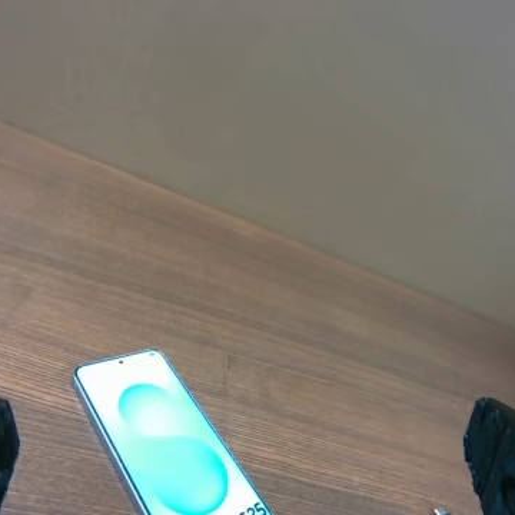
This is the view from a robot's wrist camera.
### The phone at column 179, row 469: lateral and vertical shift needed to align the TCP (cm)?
Move 3.8 cm to the left and 16.0 cm down to align with the phone.

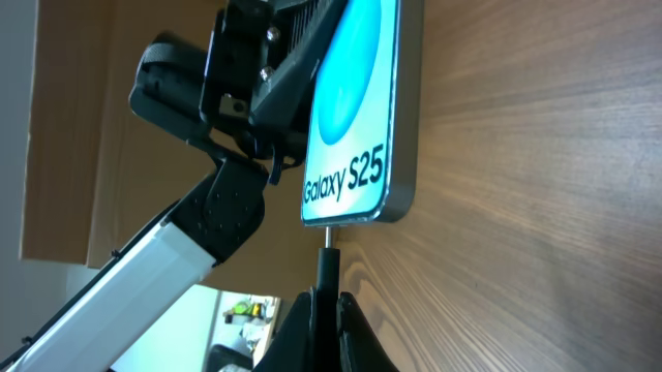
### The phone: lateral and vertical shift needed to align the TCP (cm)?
Move 0.8 cm to the right and 3.8 cm up to align with the phone.

